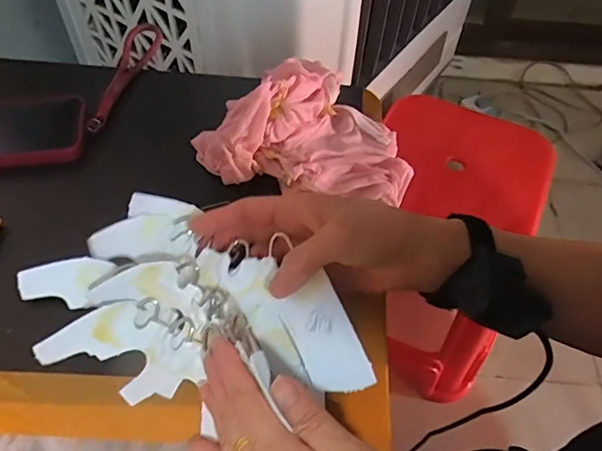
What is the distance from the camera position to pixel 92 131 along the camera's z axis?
1.555ft

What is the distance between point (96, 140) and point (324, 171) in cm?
21.6

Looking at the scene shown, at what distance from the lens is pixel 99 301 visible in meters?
0.360

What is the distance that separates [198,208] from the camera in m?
0.407

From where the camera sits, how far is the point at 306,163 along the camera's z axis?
44.5 cm

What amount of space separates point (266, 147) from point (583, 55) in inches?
50.23

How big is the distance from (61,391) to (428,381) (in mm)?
834

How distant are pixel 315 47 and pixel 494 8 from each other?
824 millimetres

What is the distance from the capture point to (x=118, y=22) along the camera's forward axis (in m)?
0.747

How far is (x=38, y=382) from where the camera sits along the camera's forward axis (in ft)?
1.124

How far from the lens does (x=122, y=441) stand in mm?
325

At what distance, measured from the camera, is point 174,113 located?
504 millimetres

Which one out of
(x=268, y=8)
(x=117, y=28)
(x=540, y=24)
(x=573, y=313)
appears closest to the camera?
(x=573, y=313)

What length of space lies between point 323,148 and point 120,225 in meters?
0.185

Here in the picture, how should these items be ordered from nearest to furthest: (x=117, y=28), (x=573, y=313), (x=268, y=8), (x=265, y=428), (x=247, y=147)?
(x=265, y=428) < (x=573, y=313) < (x=247, y=147) < (x=268, y=8) < (x=117, y=28)

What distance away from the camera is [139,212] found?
0.405 metres

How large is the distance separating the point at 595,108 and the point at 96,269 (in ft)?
4.723

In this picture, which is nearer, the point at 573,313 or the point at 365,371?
the point at 365,371

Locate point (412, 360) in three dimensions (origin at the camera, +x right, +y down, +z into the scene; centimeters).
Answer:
(22.1, 26.7, 100.9)

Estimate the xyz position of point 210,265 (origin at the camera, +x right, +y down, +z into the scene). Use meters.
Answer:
(-0.064, 0.028, 0.363)

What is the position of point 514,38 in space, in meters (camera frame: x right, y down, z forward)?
(0.555, -0.487, 1.323)

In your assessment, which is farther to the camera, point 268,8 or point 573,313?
point 268,8

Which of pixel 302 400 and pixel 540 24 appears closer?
pixel 302 400
